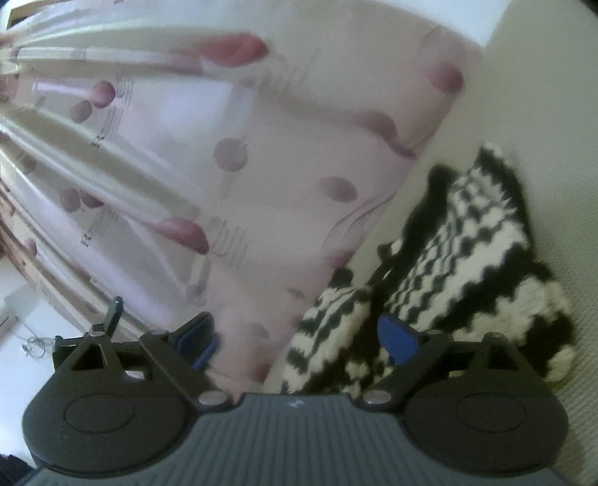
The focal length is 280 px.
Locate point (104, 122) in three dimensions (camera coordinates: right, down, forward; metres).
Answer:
(-0.522, -0.350, 0.578)

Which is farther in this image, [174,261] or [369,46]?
[174,261]

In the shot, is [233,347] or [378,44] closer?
[378,44]

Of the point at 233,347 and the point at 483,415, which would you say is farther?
the point at 233,347

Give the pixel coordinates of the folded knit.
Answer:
(467, 254)

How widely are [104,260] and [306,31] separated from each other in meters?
0.919

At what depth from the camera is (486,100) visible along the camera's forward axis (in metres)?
0.259

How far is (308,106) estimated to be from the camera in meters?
0.455

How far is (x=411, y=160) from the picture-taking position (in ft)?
1.524

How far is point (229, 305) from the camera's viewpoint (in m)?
0.815

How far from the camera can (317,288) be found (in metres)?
0.669

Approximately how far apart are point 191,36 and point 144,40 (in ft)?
0.383

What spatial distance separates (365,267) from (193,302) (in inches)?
22.97

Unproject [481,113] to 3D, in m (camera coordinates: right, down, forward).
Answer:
(0.235, -0.172, 0.265)

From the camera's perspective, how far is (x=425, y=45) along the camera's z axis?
0.333 metres

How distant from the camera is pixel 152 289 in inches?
33.10

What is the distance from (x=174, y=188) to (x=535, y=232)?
641mm

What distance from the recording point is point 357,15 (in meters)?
0.331
